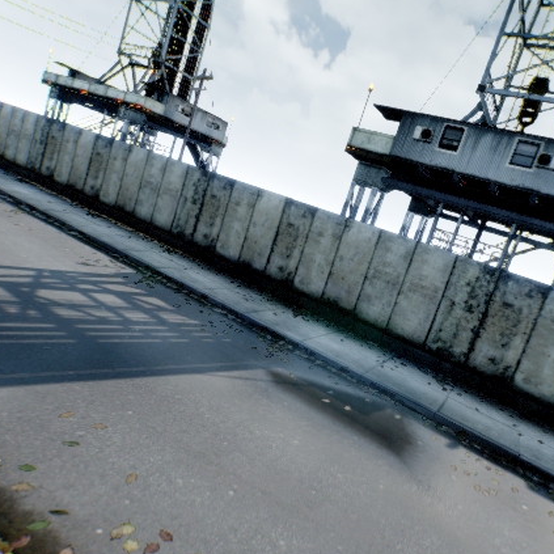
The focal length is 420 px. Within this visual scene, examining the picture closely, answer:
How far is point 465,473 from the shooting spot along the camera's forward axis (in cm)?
727

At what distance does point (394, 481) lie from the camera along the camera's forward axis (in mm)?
6469

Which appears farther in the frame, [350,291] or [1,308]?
[350,291]

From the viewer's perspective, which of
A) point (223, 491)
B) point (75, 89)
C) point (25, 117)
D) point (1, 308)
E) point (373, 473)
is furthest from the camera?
point (75, 89)

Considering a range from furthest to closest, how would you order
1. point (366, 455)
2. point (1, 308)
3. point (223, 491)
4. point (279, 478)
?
point (1, 308) → point (366, 455) → point (279, 478) → point (223, 491)

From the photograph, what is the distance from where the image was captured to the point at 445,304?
11.7 metres

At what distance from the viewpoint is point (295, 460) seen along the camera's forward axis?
6.30 meters

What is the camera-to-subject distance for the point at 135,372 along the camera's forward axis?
24.6 feet

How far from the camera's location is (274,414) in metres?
7.43

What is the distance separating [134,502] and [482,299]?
9809mm

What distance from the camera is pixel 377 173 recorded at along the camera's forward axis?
17.9m

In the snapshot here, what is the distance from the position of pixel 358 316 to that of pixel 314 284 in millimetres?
1839

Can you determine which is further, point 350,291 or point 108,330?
point 350,291

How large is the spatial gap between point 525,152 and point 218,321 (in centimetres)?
1179

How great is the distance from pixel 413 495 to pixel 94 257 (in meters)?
11.3

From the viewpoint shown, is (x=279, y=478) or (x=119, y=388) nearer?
(x=279, y=478)

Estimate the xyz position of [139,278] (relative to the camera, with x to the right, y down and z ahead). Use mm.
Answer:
(-3980, 28, 12891)

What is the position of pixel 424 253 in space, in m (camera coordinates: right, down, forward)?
(4.42, -0.70, 12.01)

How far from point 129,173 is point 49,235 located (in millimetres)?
5550

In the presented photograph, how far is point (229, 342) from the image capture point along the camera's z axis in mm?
10064

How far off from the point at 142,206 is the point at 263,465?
14838mm

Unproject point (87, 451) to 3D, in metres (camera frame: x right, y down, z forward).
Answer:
(-2.25, 2.09, 5.37)

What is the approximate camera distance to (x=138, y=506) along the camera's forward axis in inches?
188
